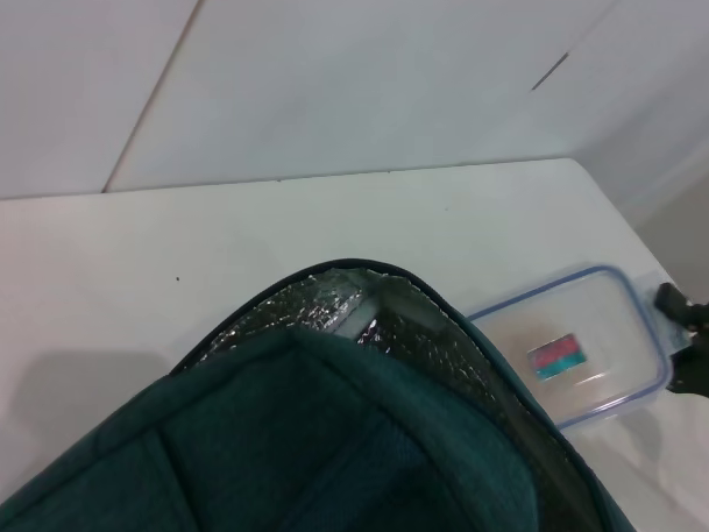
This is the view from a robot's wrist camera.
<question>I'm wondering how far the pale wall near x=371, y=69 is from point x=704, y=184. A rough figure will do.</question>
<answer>115 centimeters</answer>
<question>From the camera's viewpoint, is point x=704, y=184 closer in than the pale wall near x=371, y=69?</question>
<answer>Nope</answer>
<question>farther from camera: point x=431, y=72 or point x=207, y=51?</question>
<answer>Point x=431, y=72</answer>
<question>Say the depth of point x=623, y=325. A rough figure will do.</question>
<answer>71 centimeters</answer>
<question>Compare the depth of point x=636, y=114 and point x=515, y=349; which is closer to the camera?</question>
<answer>Point x=515, y=349</answer>
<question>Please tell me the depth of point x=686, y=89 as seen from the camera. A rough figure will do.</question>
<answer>87 centimeters</answer>
